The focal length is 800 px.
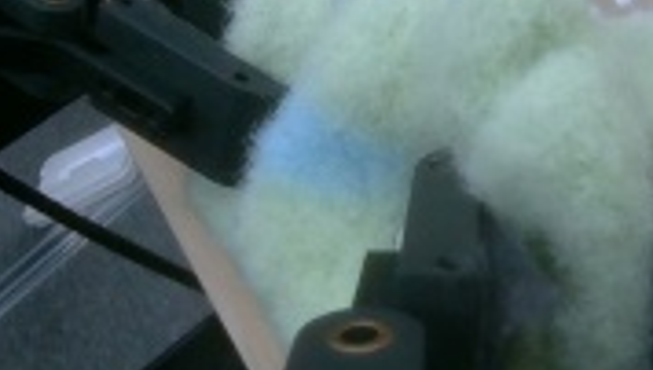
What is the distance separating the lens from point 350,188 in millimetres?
98

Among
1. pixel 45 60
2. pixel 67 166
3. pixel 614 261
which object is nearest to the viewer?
pixel 614 261

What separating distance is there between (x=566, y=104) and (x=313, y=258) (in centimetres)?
3.9

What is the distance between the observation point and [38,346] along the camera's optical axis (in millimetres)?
1358

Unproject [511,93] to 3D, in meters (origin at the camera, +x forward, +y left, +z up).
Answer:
(0.082, -0.020, 0.010)

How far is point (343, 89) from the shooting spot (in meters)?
0.10

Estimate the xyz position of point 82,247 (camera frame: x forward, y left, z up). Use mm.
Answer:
(1444, 398, -103)

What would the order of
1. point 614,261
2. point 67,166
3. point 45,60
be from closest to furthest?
point 614,261 → point 45,60 → point 67,166

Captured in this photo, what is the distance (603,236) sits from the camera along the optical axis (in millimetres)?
75

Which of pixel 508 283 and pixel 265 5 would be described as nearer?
pixel 508 283

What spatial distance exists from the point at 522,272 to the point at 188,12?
12.3 cm

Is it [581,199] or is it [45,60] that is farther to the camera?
[45,60]

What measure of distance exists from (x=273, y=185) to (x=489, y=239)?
35mm

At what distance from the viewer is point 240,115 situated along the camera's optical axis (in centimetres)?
14.6

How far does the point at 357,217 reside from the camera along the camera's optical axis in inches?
3.88

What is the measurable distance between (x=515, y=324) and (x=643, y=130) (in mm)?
25

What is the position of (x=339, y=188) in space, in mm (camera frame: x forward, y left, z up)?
(99, -2, 0)

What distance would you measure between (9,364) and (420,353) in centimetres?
141.9

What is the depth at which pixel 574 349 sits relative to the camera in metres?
0.08

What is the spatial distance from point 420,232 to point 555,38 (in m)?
0.03

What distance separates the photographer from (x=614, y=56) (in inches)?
3.26

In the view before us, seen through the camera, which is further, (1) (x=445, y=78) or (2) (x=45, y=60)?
(2) (x=45, y=60)

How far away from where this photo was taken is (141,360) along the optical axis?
122.8 centimetres
